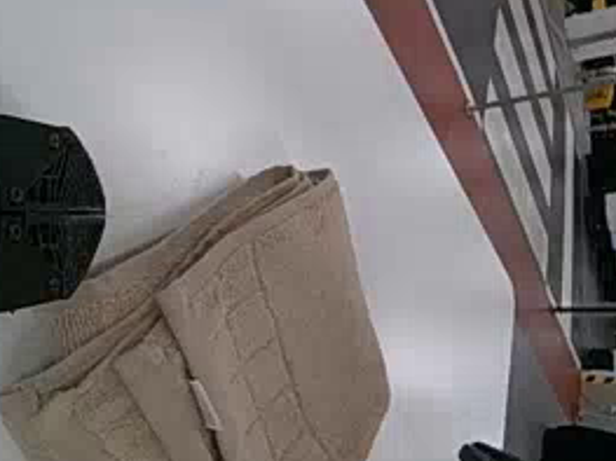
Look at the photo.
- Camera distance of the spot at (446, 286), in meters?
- 0.6 meters
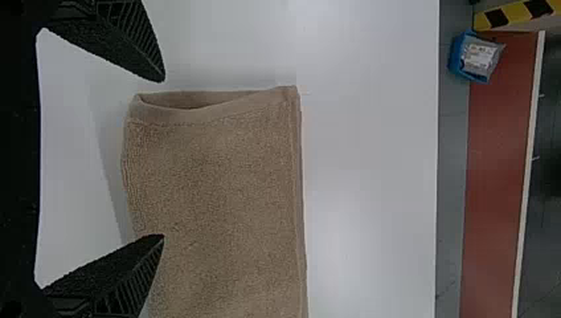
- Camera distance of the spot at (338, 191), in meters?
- 0.3 meters
